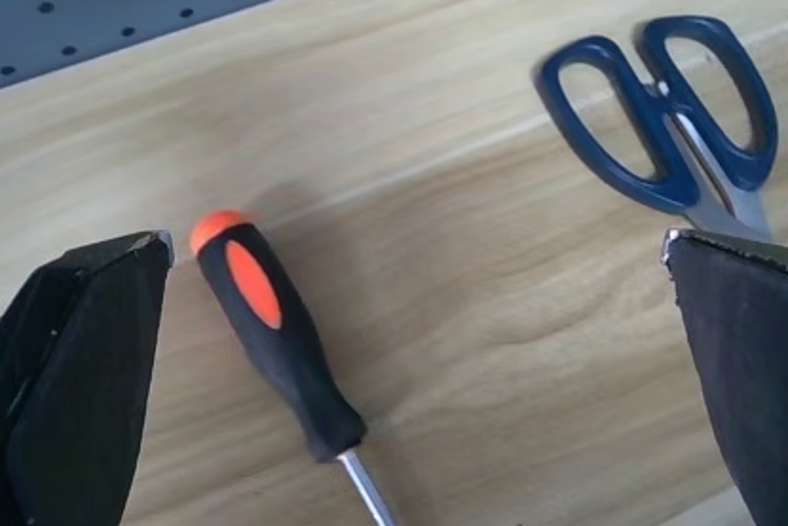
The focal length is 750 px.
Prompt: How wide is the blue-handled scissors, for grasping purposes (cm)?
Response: Around 8.2cm.

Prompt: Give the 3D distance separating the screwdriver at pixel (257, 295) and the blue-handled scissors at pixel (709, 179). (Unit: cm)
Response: Around 16.3cm.

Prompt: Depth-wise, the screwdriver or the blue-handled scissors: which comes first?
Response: The screwdriver.

